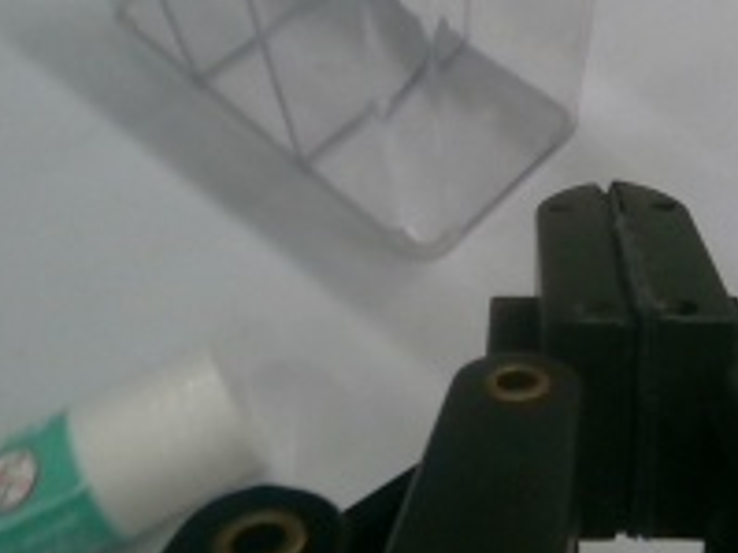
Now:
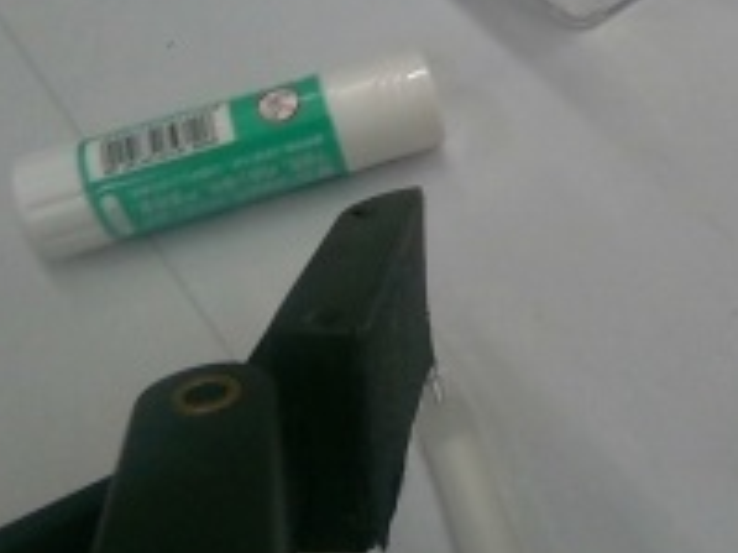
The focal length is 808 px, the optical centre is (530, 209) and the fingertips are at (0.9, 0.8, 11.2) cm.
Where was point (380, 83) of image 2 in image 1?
[155, 408]
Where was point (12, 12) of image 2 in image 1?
out of view
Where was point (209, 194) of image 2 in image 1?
out of view
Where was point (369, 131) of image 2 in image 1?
[146, 487]
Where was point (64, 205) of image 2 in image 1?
out of view
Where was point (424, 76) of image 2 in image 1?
[215, 384]
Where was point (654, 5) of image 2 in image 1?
[516, 210]
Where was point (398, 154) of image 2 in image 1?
[200, 495]
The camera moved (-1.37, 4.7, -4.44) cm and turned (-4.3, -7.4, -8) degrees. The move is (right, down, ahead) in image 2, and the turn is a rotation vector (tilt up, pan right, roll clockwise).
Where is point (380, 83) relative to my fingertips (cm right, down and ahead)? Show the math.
Same point in image 1: (155, 408)
Lens distortion: small
With the camera's turn undone = (155, 408) rotated by (4.3, 7.4, 8) degrees = (261, 293)
Parallax in y = 293 - 83 = 210 px
Pixels from centre = 293 - 209 = 84 px
Depth = (focal length * move down - pixels from centre * move ahead) / parallax = (808 * 4.7 - 84 * (-4.44)) / 210 = (3797.6 - (-372.96)) / 210 = 4170.56 / 210 = 19.9 cm
Right of the camera = (x - centre x) * depth / focal length = (380 - 530) * 19.9 / 808 = -3.7 cm
Down from the camera = (y - centre y) * depth / focal length = (83 - 209) * 19.9 / 808 = -3.1 cm
Offset = (right, down, depth) - fingertips = (-3.7, -3.1, 19.9) - (0.9, 0.8, 11.2) = (-4.6, -3.9, 8.7) cm
Is that point where the fingertips would close? no
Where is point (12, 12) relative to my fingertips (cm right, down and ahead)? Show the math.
Same point in image 1: out of view, so can't triangulate
Depth by eye ~ 23.4 cm
Right of the camera = (x - centre x) * depth / focal length = (12 - 530) * 23.4 / 808 = -15.0 cm
Down from the camera = (y - centre y) * depth / focal length = (12 - 209) * 23.4 / 808 = -5.7 cm
Offset = (right, down, depth) - fingertips = (-15.0, -5.7, 23.4) - (0.9, 0.8, 11.2) = (-15.9, -6.5, 12.2) cm
Is that point where the fingertips would close? no
